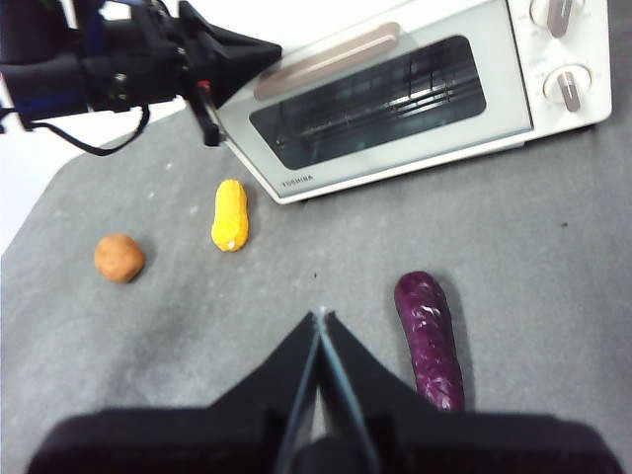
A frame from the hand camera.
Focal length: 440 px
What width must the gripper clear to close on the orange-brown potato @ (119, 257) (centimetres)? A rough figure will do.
7 cm
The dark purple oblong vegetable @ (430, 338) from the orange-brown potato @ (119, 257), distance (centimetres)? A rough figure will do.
46 cm
